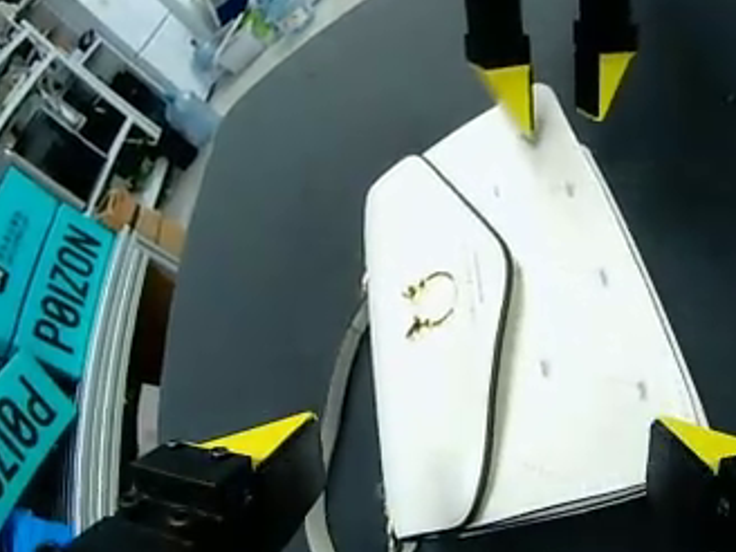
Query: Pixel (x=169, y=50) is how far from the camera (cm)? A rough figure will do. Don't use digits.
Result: Three hundred eighty-two centimetres
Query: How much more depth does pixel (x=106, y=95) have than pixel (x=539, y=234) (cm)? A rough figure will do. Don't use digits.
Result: Three hundred seven centimetres
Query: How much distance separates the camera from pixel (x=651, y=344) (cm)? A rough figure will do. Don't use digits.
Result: Fourteen centimetres
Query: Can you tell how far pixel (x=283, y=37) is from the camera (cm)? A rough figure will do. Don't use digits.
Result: Three hundred sixty-six centimetres
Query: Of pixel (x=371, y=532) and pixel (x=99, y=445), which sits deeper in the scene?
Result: Pixel (x=99, y=445)
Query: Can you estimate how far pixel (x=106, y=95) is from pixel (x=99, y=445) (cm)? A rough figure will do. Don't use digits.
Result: Three hundred fifty-two centimetres
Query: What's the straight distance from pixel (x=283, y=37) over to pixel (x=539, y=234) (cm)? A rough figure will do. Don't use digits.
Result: Four hundred nine centimetres
